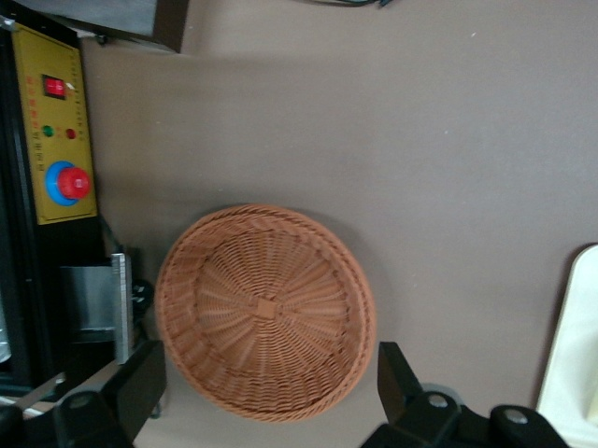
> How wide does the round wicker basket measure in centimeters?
28.6 cm.
